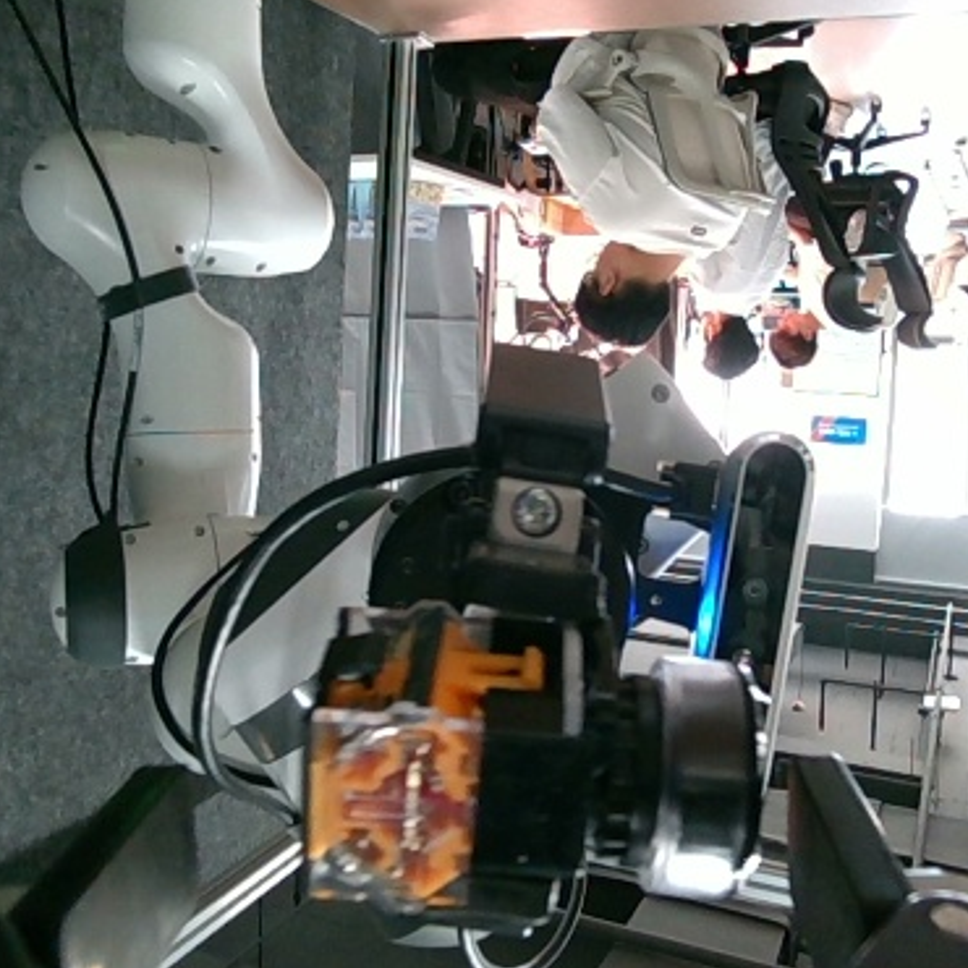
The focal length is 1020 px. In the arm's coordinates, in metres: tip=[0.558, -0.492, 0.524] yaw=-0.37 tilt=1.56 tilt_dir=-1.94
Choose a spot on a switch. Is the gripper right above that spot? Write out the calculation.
Switch: pixel (461, 765)
Going straight down, the gripper lands: above the picture
Error right in the picture ≈ -0.006 m
Error up in the picture ≈ -0.009 m
Picture right, in the arm's axes = (cos(yaw), sin(yaw)) = (cos(-0.37), sin(-0.37)) = (0.932, -0.362)
Picture up, in the arm's axes = (-sin(yaw), cos(yaw)) = (0.362, 0.932)
Move = error right * picture right + error up * picture up = -0.006 * (0.932, -0.362) + (-0.009) * (0.362, 0.932) = (-0.009, -0.006) m
New position = tip + move = (0.558, -0.492) + (-0.009, -0.006) = (0.549, -0.498) m
Length of the move = sqrt((-0.009)^2 + (-0.006)^2) = 0.011 m
Lined up (within 0.02 m)? 0.011 < 0.02, so yes
